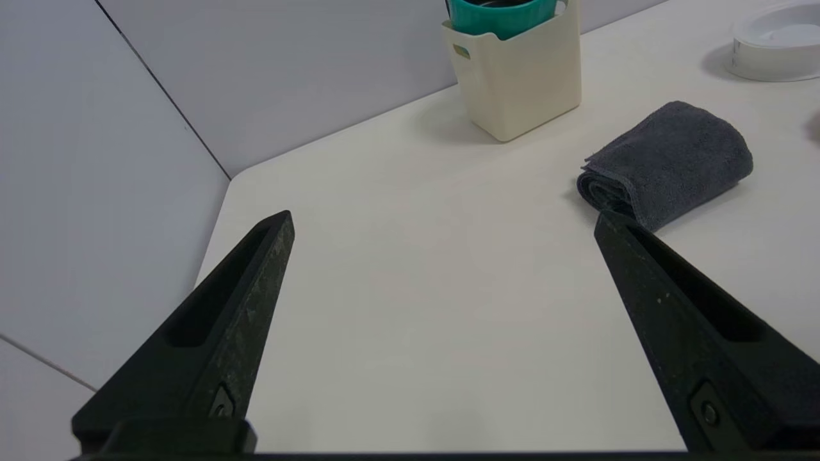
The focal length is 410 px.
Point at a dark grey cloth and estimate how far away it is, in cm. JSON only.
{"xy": [679, 159], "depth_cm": 29.5}
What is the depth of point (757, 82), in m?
0.40
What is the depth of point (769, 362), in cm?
7.0
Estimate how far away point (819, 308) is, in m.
0.24
